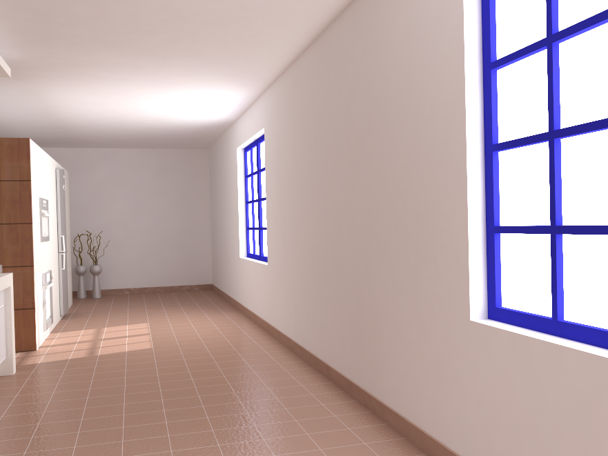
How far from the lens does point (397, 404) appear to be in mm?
3290

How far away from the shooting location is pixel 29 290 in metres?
5.77

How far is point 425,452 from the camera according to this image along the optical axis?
2.96 metres

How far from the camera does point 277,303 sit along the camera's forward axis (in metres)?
6.02

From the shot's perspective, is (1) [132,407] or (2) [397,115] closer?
(2) [397,115]

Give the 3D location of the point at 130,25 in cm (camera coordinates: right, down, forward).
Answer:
(-117, -137, 415)

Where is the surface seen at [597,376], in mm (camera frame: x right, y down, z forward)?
(897, 452, 1850)

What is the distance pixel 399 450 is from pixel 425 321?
0.66m

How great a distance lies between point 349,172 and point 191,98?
3.18 metres

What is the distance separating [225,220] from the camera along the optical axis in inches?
362

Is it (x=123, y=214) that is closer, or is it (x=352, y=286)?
(x=352, y=286)

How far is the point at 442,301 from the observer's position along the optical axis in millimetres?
2787

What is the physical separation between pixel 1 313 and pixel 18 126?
420 centimetres

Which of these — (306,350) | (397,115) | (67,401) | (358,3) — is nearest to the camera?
(397,115)

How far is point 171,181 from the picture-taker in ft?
35.2

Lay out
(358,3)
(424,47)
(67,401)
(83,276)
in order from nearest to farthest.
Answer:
(424,47)
(358,3)
(67,401)
(83,276)

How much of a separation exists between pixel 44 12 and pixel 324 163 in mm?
2062

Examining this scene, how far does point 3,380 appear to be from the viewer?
15.3 feet

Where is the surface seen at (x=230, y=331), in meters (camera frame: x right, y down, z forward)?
(-0.79, 1.11, 6.55)

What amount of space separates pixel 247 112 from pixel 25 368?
3727 millimetres

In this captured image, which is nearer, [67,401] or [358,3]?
[358,3]

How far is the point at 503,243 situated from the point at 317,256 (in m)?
2.19

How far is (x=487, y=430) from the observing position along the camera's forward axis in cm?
245
